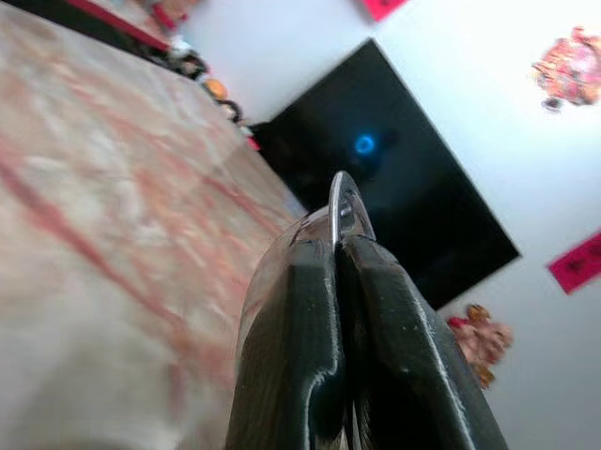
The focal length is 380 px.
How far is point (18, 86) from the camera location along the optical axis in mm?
275

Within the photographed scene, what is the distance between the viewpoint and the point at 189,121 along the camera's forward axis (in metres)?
0.60

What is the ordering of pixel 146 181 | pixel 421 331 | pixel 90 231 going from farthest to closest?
pixel 146 181, pixel 90 231, pixel 421 331

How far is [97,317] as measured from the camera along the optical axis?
199 millimetres

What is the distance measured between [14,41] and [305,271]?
0.38m

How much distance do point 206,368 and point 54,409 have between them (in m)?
0.11

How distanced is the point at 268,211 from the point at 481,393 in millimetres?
604

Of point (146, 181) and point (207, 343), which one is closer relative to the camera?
point (207, 343)

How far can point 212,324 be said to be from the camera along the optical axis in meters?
0.30

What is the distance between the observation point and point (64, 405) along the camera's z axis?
6.12 inches

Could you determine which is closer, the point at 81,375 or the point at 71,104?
the point at 81,375

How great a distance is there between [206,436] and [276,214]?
503 mm

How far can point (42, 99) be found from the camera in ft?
0.95

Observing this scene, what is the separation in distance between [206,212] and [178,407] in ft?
0.81

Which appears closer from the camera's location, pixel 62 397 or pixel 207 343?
pixel 62 397

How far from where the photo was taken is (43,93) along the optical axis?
0.976ft

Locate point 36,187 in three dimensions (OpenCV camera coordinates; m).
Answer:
(-0.161, -0.026, 0.222)

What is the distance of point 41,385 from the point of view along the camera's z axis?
0.15 metres

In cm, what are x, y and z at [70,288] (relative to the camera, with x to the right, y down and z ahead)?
(-12.3, 3.1, 19.5)

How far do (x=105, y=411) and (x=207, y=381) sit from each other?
3.28 inches

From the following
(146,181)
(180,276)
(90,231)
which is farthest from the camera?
(146,181)

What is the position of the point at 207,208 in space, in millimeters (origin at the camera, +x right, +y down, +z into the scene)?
(-114, -24, 435)

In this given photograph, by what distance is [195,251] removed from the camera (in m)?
0.35
